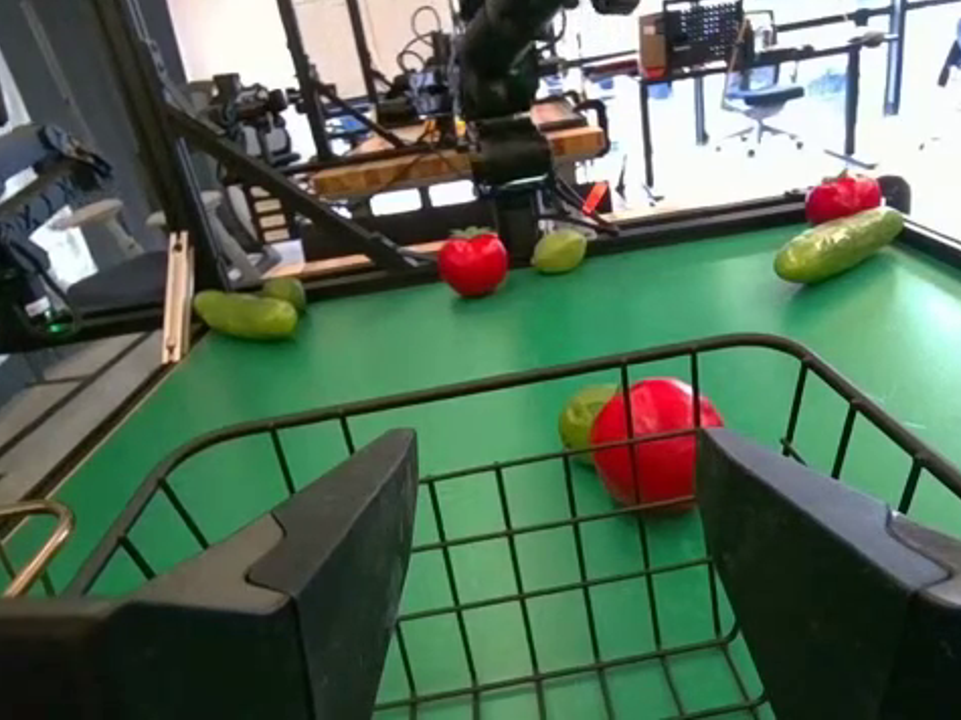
From the camera's view, which of the two is not the rightmost: the green cucumber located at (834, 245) or the red fruit located at (470, 257)? the red fruit
Counting sideways only, which of the green cucumber or the red fruit located at (470, 257) sits farther from the right side of the frame? the red fruit
